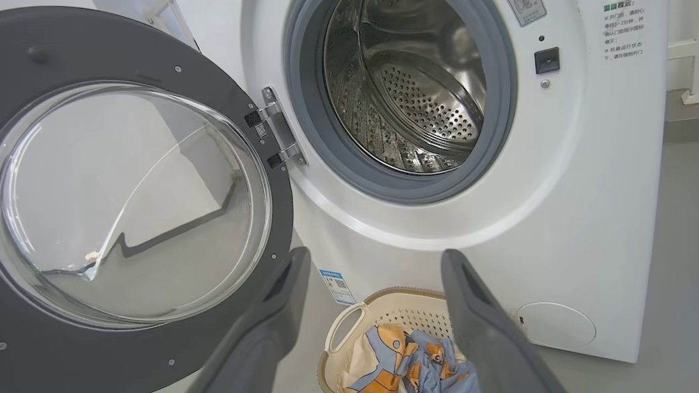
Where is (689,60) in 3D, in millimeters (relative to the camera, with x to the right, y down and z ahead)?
(907, -365, 810)

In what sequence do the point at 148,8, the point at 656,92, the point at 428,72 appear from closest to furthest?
the point at 656,92
the point at 428,72
the point at 148,8

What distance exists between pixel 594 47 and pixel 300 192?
0.471 meters

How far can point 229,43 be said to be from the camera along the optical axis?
503 millimetres

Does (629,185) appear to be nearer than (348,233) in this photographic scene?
Yes

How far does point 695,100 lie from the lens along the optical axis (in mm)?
817

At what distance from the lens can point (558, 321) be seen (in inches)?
18.04

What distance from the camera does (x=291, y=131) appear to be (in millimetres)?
549

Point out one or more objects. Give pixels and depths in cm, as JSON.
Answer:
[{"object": "basket", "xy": [339, 322], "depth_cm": 54.8}, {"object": "door hinge", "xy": [278, 129], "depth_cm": 54.4}]

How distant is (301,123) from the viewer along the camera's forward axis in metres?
0.530

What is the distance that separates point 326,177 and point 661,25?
45.3 centimetres

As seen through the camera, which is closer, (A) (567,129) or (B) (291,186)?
(A) (567,129)

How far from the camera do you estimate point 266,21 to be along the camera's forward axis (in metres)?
0.463

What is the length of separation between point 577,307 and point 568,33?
349 mm

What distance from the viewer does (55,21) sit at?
365 millimetres

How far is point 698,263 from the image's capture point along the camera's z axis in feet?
1.786

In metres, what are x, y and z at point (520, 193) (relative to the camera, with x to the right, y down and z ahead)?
(0.212, -0.004, 0.401)

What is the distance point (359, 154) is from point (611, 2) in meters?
0.381
